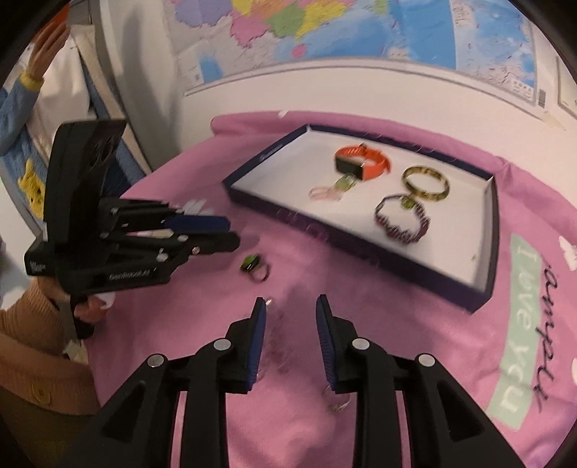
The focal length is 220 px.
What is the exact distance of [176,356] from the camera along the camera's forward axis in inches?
5.85

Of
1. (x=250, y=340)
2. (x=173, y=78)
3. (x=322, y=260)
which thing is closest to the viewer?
(x=250, y=340)

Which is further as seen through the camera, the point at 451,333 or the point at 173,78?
the point at 173,78

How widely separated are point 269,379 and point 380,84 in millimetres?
410

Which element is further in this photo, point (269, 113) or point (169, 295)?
point (269, 113)

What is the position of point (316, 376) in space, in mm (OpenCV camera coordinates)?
(18, 84, 128)

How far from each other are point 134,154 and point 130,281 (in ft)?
2.489

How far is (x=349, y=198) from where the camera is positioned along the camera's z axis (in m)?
0.233

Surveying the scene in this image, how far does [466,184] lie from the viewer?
0.209 m

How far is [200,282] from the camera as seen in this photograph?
0.197m

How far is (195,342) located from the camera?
0.156 m

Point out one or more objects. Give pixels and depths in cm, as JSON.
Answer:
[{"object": "green stone", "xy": [249, 262], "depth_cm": 19.0}]

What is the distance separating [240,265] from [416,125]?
1.106 ft

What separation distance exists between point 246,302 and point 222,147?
0.379 metres

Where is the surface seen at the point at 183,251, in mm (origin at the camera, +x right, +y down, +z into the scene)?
(-73, 1, 140)

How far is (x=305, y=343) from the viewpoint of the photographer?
0.145 metres

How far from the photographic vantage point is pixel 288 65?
32.6 centimetres

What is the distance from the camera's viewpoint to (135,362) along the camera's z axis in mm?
145
